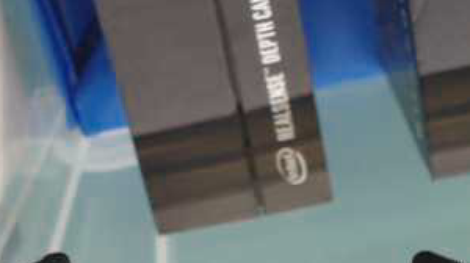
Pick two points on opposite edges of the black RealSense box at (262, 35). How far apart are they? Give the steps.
True size ~ 2.0 cm
Edge pixels: (227, 43), (301, 28)
Apparent size = sqrt((301 - 227)**2 + (43 - 28)**2) = 76 px
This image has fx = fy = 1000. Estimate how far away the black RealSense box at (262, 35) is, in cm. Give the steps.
Depth = focal length * true size / apparent size = 1000 * 2.0 / 76 = 26.3 cm
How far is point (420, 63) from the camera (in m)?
0.26
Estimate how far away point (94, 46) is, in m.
0.35
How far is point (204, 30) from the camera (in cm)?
25.8
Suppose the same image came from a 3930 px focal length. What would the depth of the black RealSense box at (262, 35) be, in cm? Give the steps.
Depth = focal length * true size / apparent size = 3930 * 2.0 / 76 = 103.4 cm
